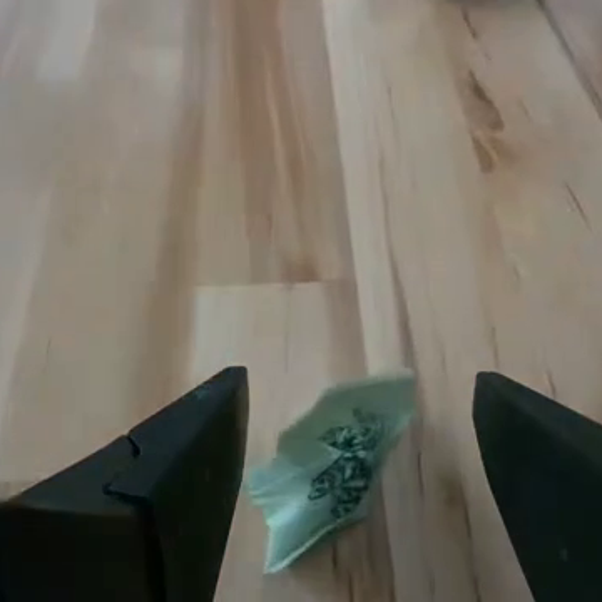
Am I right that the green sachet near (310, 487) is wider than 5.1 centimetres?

No.

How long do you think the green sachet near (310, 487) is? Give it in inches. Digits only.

1.9

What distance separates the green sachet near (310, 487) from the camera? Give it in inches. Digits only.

4.7

